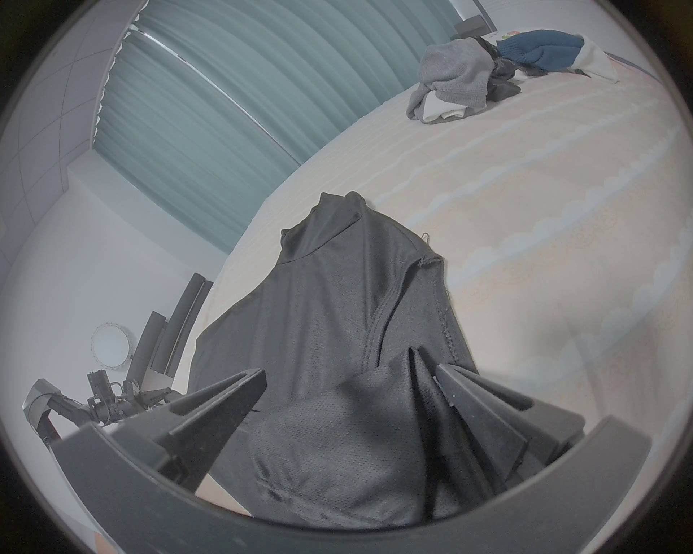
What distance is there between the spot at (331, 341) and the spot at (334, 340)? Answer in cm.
0.4 centimetres
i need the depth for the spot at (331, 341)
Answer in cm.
15.7 centimetres
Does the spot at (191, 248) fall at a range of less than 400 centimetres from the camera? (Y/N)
Y
